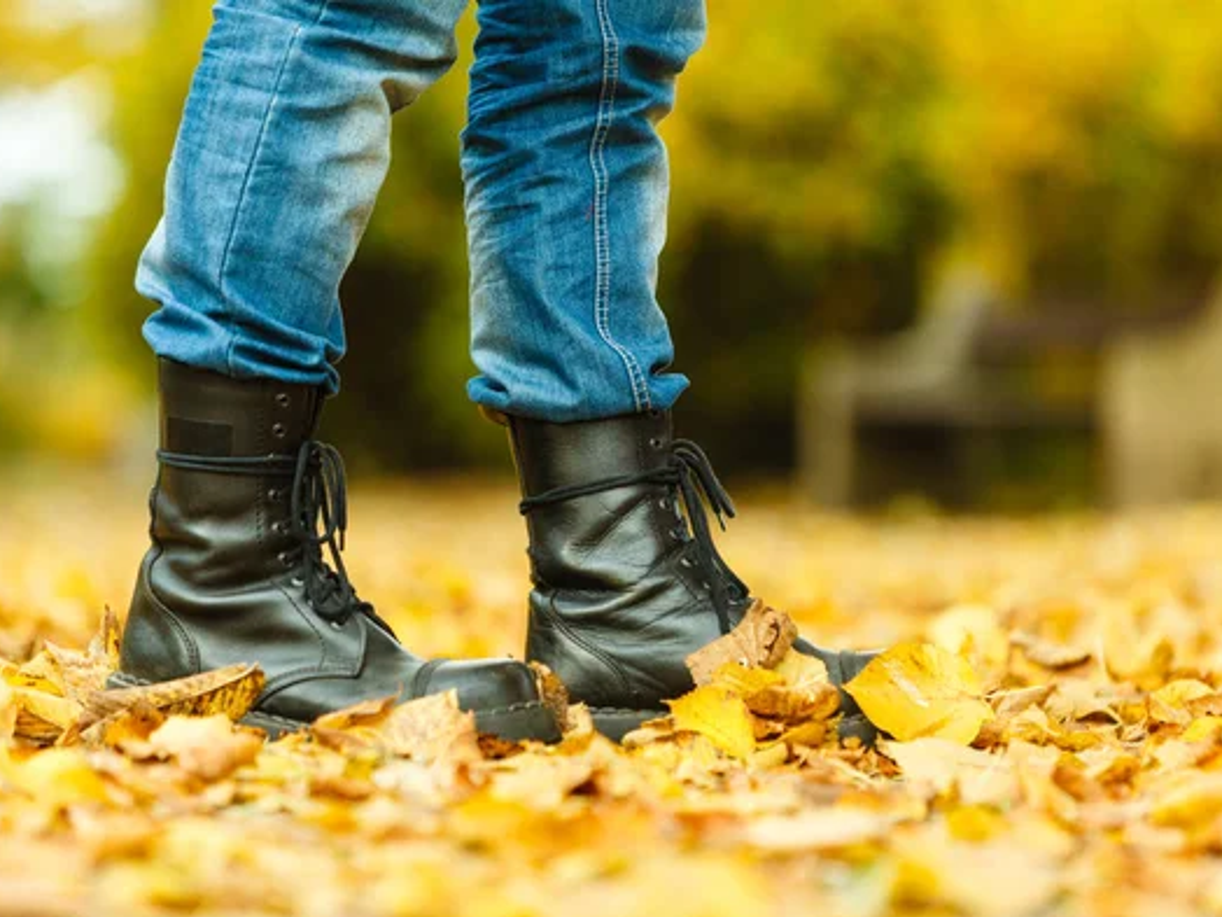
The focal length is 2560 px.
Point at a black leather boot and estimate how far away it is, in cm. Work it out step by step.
Pixel: (278, 570)
Opposite edges: (162, 365), (507, 738)
Apparent size = √((507 - 162)² + (738 - 365)²) = 508 px
True size ≈ 33.2 cm
Depth = focal length × true size / apparent size = 2560 × 33.2 / 508 = 167.3 cm
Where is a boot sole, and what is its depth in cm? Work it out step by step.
Pixel: (486, 722)
Opposite edges: (108, 684), (560, 731)
Apparent size = √((560 - 108)² + (731 - 684)²) = 454 px
True size ≈ 29.5 cm
Depth = focal length × true size / apparent size = 2560 × 29.5 / 454 = 166.3 cm
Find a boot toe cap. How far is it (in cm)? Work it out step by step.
Pixel: (476, 682)
Opposite edges: (411, 680), (537, 687)
Apparent size = √((537 - 411)² + (687 - 680)²) = 126 px
True size ≈ 8.2 cm
Depth = focal length × true size / apparent size = 2560 × 8.2 / 126 = 166.6 cm
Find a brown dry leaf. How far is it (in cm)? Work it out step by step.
Pixel: (178, 698)
Opposite edges: (61, 738), (262, 682)
Apparent size = √((262 - 61)² + (738 - 682)²) = 209 px
True size ≈ 13.5 cm
Depth = focal length × true size / apparent size = 2560 × 13.5 / 209 = 165.4 cm
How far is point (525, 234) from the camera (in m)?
1.75
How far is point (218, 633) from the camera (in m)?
1.67
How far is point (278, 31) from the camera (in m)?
1.63
